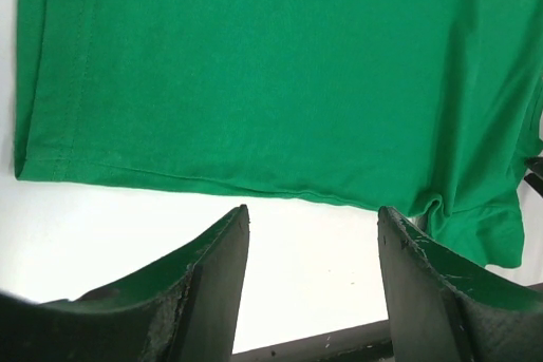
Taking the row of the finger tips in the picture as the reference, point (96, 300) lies below it.
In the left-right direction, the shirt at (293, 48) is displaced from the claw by 1.3 centimetres left.
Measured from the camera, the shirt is 28.0 centimetres away.
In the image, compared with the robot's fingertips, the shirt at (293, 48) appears higher.
